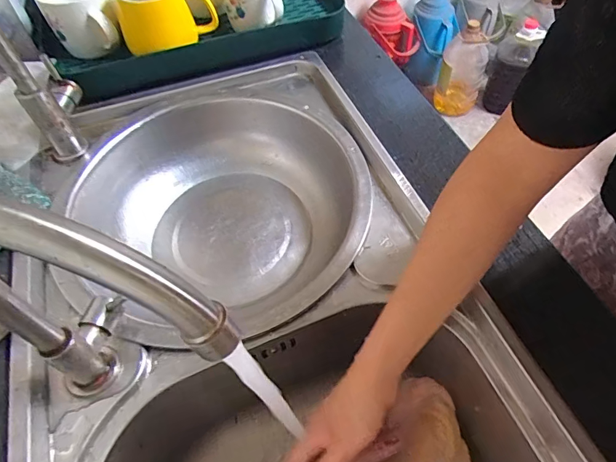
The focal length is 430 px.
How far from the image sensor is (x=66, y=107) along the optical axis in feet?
1.691

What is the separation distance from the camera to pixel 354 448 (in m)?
0.355

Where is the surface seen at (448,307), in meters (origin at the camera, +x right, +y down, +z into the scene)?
(0.121, 0.066, 0.366)

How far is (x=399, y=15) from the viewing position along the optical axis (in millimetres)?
1418

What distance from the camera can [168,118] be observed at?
1.871 feet

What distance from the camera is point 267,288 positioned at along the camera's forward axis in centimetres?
52.5

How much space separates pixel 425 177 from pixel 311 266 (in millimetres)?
175

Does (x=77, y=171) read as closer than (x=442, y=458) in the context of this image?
No

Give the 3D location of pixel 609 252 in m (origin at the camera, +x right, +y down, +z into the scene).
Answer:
(0.346, 0.025, 0.465)

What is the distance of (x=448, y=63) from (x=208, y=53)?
3.629 feet

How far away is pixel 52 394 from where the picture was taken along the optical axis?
38.7cm

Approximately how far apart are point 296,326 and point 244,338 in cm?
4.9

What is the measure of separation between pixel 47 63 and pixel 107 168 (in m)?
0.133

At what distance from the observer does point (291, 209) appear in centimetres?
58.0

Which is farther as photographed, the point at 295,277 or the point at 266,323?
the point at 295,277

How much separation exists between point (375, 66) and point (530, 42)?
1.058 m

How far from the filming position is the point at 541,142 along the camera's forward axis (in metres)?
0.296

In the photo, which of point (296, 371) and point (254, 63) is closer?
point (296, 371)

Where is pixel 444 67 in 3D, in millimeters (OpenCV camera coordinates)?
(494, -594, 1474)

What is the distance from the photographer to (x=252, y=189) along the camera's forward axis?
0.603 m

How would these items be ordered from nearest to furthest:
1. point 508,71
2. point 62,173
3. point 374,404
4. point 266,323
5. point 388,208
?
point 374,404 → point 266,323 → point 388,208 → point 62,173 → point 508,71

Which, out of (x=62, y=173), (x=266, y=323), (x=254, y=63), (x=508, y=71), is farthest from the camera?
(x=508, y=71)

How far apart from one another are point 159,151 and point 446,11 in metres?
1.323
